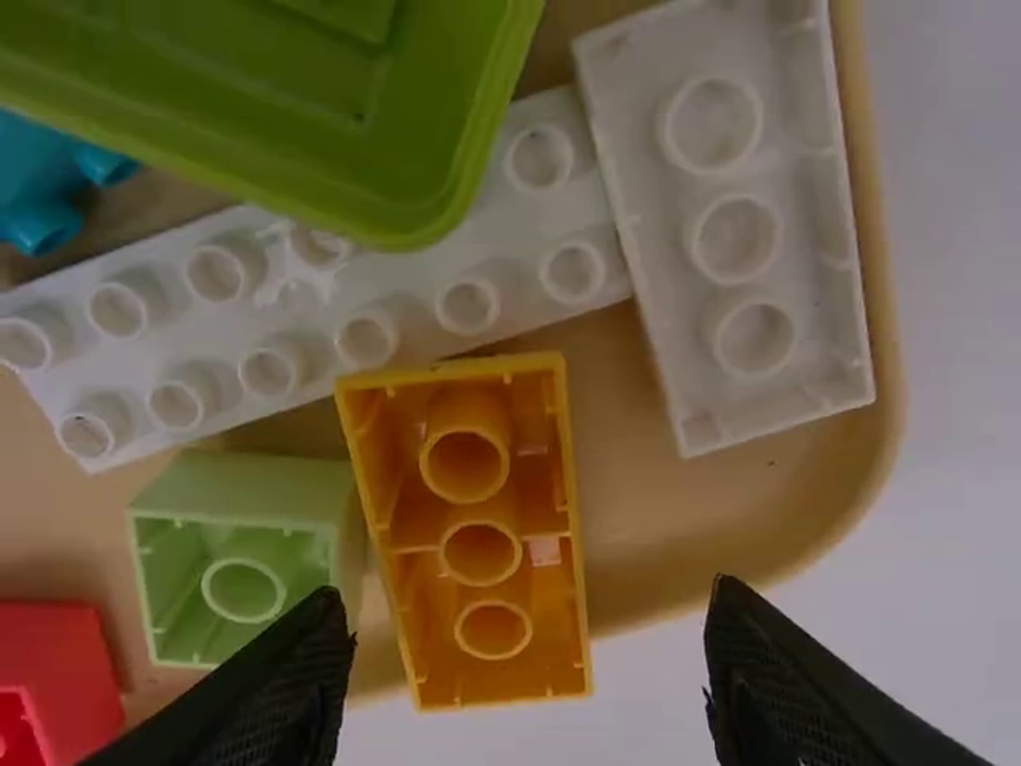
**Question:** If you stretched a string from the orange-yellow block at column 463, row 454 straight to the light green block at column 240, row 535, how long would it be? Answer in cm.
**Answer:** roughly 3.9 cm

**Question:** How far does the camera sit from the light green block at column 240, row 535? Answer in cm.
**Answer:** roughly 9.9 cm

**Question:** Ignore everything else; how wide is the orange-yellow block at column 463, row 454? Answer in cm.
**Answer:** roughly 3.1 cm

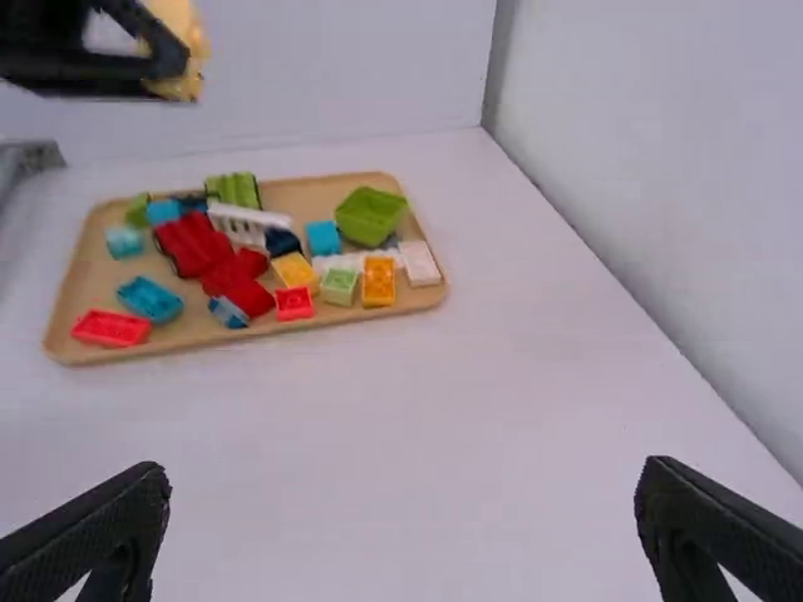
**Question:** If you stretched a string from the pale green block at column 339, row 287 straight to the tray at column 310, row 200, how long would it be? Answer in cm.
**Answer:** roughly 19.9 cm

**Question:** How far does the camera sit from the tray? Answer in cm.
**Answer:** roughly 63.4 cm

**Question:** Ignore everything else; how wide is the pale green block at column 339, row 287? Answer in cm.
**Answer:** roughly 3.4 cm

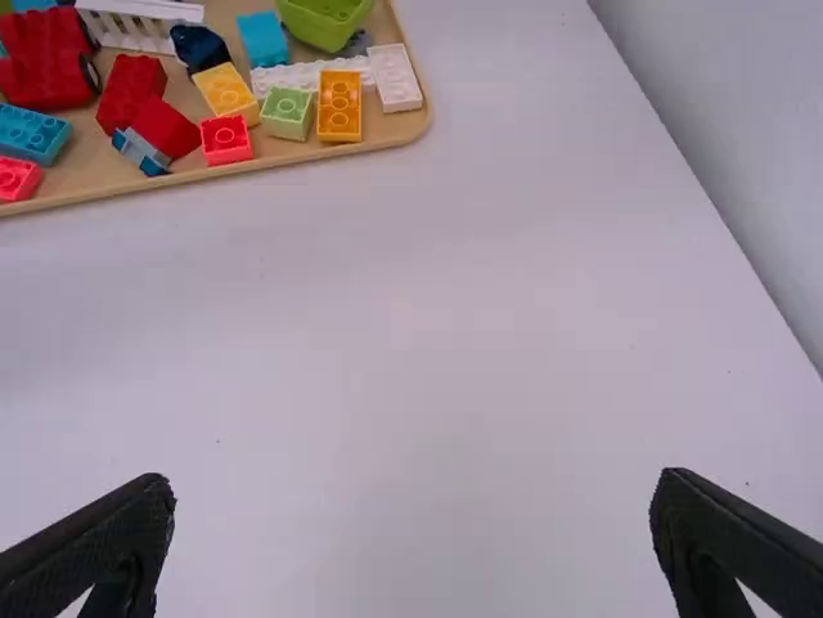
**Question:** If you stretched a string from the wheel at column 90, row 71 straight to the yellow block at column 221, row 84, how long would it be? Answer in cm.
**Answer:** roughly 10.5 cm

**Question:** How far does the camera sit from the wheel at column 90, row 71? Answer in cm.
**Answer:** roughly 38.3 cm

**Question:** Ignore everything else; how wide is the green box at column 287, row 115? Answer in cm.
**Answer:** roughly 3.7 cm

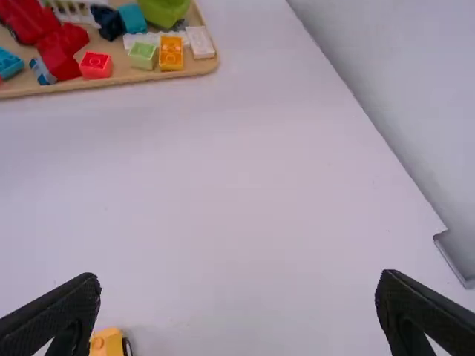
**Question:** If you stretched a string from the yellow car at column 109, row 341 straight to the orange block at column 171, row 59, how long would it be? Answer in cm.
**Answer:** roughly 35.0 cm

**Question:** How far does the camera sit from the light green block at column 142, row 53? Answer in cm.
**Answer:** roughly 40.4 cm

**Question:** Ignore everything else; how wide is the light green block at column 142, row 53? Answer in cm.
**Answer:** roughly 3.8 cm

